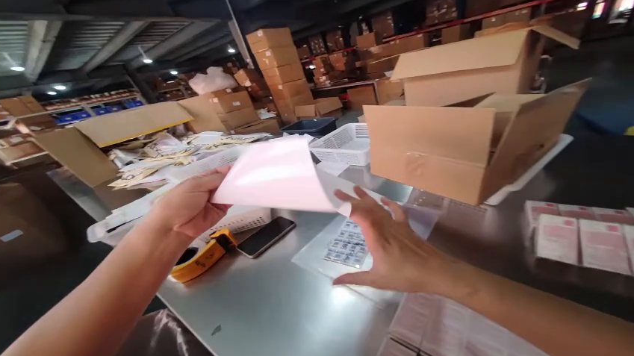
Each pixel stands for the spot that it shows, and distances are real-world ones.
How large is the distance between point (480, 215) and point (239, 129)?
14.762 ft

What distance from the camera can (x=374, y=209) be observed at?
0.284m

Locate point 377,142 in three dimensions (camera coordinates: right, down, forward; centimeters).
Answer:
(14.1, -11.2, 54.2)

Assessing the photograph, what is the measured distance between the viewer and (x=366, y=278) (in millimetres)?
272

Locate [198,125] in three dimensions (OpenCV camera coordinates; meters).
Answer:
(-1.051, -0.619, 2.046)

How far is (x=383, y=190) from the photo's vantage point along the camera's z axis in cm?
100.7

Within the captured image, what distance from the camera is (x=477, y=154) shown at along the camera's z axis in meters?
0.383

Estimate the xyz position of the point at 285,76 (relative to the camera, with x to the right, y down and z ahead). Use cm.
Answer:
(-57.7, -245.6, 410.4)

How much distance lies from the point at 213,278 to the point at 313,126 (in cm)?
195.5

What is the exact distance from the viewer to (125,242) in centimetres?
22.5

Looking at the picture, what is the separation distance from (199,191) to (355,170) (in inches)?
30.99

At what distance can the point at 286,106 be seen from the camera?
14.606 ft

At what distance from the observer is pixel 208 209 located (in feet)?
0.887

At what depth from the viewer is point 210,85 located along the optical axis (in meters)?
4.450

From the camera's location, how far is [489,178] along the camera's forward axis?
1.357 ft
